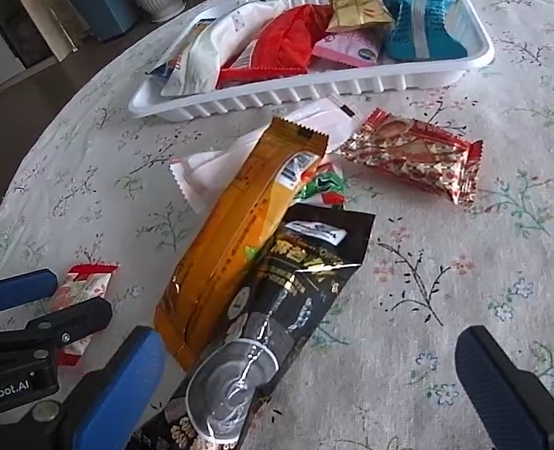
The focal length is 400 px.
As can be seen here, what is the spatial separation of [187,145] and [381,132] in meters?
0.151

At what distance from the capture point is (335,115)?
0.222 meters

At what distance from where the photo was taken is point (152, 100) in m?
0.317

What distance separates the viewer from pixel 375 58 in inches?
10.59

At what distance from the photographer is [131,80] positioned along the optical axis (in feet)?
1.380

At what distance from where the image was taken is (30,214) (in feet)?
1.054

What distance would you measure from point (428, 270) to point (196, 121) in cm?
22.0

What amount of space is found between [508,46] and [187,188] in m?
0.260

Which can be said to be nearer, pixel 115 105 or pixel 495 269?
pixel 495 269

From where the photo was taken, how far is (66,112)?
1.454 feet

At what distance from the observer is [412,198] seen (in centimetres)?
19.3

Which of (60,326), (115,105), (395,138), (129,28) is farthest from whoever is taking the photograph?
(129,28)

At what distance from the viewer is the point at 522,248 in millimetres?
155

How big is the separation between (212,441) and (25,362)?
0.085m

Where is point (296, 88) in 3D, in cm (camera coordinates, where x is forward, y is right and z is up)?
(25.5, 1.2, 9.2)

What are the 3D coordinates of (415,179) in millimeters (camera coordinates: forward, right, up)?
(187, 69, 23)

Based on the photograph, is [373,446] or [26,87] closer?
[373,446]
